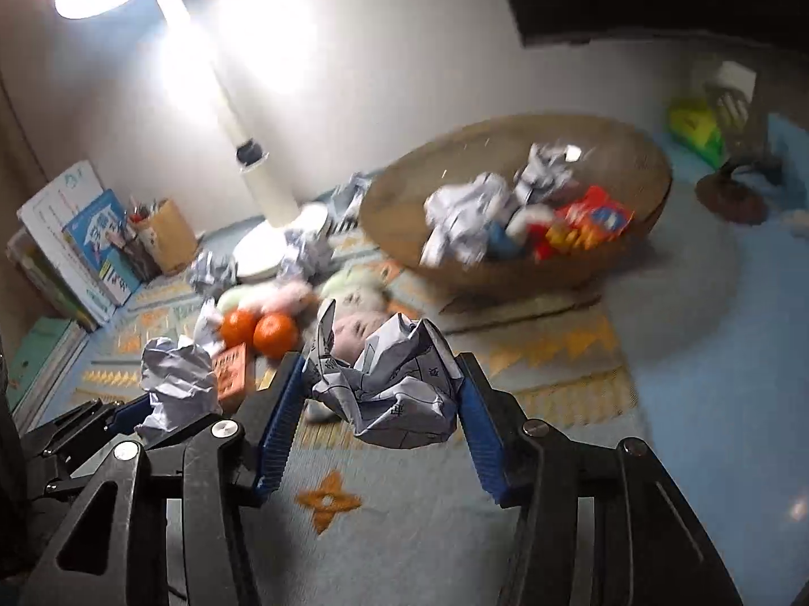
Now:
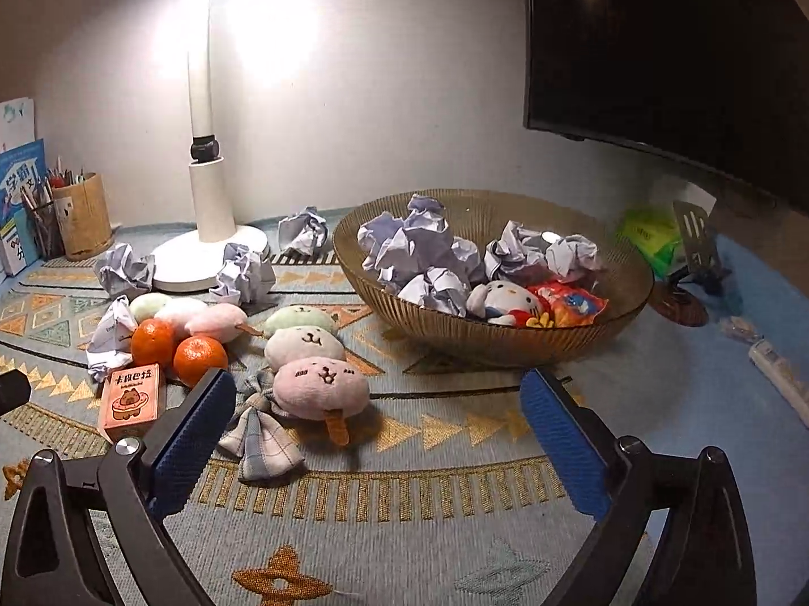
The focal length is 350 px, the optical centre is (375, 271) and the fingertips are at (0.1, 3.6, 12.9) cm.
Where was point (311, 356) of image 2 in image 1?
[351, 314]
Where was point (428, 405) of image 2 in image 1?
[459, 341]
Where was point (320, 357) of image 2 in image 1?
[358, 313]
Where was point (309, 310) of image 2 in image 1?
[357, 272]
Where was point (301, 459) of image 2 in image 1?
[348, 400]
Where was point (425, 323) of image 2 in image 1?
[446, 272]
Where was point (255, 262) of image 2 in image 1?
[309, 241]
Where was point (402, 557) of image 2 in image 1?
[420, 477]
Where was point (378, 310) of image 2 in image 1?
[407, 266]
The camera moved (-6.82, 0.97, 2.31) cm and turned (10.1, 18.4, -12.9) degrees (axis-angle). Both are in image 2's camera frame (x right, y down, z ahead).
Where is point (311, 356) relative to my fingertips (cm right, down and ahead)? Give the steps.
In image 1: (351, 314)
Lens distortion: small
With the camera's turn undone = (351, 314) rotated by (-10.1, -18.4, 12.9) degrees = (210, 364)
Disparity in x = 210 − 311 = -101 px
Pixels from centre = 210 − 375 = -165 px
Depth = (focal length × move right − pixels from centre × move ahead) / disparity = (350 × (-6.82) − (-165) × 2.31) / (-101) = (-2387 − (-381.15)) / (-101) = -2005.85 / (-101) = 19.9 cm
Right of the camera ≈ -3.8 cm
Down from the camera ≈ 5.0 cm
Offset = (right, down, depth) − fingertips = (-3.8, 5.0, 19.9) − (0.1, 3.6, 12.9) = (-3.9, 1.4, 7.0) cm
Between the fingers? no
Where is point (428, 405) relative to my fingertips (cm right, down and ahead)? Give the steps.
In image 1: (459, 341)
Lens distortion: small
With the camera's turn undone = (459, 341) rotated by (-10.1, -18.4, 12.9) degrees = (322, 411)
Disparity in x = 322 − 428 = -106 px
Pixels from centre = 322 − 375 = -53 px
Depth = (focal length × move right − pixels from centre × move ahead) / disparity = (350 × (-6.82) − (-53) × 2.31) / (-106) = (-2387 − (-122.43)) / (-106) = -2264.57 / (-106) = 21.4 cm
Right of the camera ≈ 3.4 cm
Down from the camera ≈ 8.7 cm
Offset = (right, down, depth) − fingertips = (3.4, 8.7, 21.4) − (0.1, 3.6, 12.9) = (3.3, 5.1, 8.5) cm
Between the fingers? no
